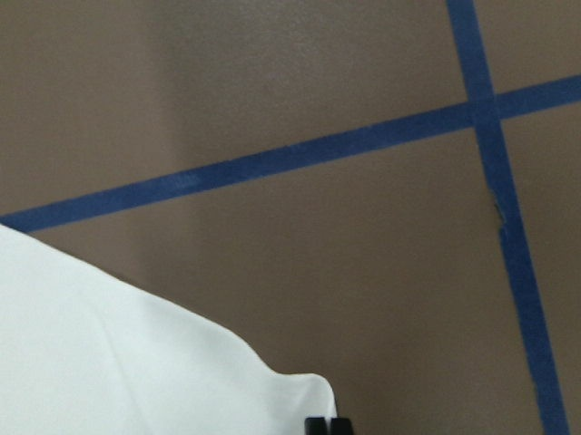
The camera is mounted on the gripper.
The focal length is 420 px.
Point (53, 61) appears at a camera distance of 17.8 centimeters.
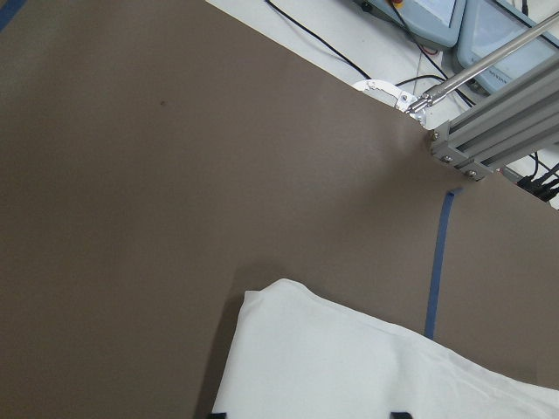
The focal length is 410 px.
Point (507, 15) appears at a camera distance of 71.4 centimeters.
